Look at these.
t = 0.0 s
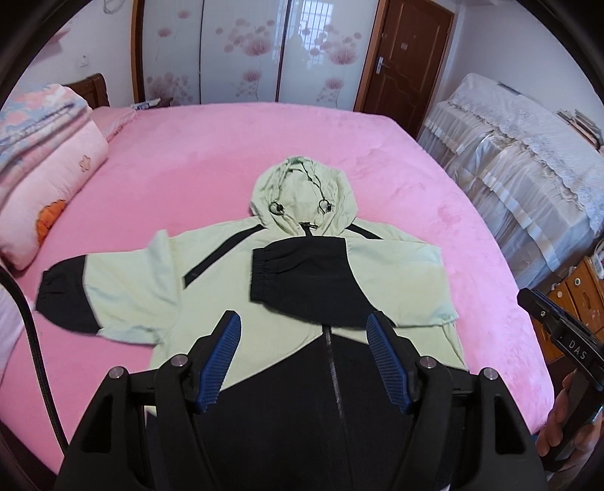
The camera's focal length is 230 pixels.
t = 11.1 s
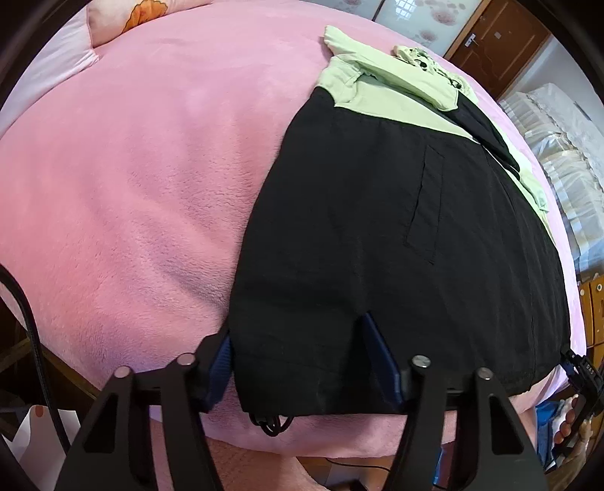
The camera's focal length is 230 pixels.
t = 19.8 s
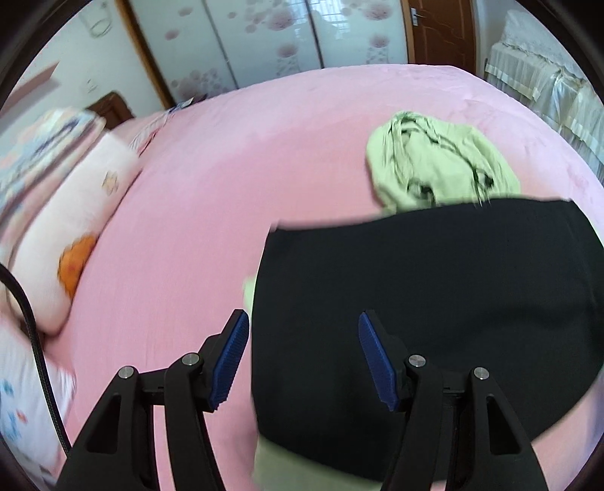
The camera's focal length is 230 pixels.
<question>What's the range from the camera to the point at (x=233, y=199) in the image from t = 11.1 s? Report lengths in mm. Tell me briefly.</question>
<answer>Estimated at 125 mm.</answer>
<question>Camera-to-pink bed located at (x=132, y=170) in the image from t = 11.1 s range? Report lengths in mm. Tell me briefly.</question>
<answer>Roughly 116 mm from the viewpoint.</answer>
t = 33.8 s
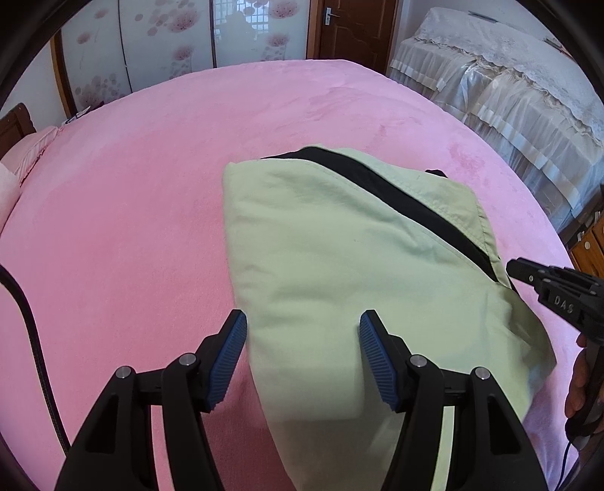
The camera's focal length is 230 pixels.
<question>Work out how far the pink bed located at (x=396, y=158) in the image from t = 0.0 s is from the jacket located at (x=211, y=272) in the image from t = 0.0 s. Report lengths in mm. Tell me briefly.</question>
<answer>Close to 811 mm.</answer>
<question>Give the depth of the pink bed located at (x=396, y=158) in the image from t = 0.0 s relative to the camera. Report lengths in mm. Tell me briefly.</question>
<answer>Maybe 825 mm.</answer>
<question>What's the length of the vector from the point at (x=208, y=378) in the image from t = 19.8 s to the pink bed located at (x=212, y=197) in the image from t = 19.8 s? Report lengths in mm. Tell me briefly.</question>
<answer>405 mm</answer>
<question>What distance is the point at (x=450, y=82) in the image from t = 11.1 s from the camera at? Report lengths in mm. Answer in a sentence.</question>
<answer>It's roughly 356 mm from the lens.</answer>
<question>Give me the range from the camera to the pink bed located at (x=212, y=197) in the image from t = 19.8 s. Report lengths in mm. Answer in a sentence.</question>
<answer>The depth is 415 mm.</answer>
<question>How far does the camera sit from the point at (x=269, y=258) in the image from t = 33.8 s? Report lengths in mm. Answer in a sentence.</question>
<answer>It's roughly 155 mm from the lens.</answer>
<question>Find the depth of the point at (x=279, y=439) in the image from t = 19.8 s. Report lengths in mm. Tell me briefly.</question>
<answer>164 mm or so.</answer>
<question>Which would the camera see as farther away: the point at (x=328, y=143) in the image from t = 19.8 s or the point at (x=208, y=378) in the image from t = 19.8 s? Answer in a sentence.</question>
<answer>The point at (x=328, y=143) in the image from t = 19.8 s is more distant.</answer>
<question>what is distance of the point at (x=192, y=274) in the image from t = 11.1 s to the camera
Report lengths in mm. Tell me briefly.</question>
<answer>Roughly 106 mm from the viewpoint.</answer>
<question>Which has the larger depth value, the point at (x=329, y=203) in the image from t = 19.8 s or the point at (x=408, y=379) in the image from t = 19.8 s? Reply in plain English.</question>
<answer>Probably the point at (x=329, y=203) in the image from t = 19.8 s.</answer>
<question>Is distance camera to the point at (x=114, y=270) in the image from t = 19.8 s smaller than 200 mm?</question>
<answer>no</answer>
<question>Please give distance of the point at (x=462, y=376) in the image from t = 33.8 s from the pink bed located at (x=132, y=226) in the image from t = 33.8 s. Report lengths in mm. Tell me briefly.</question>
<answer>About 339 mm, straight-line.</answer>
